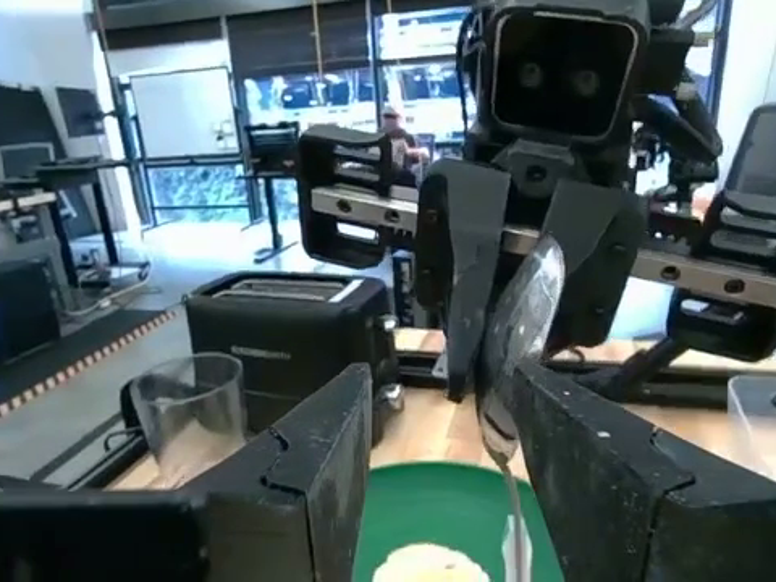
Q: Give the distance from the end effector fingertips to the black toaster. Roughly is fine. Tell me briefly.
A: The gap is 0.44 meters.
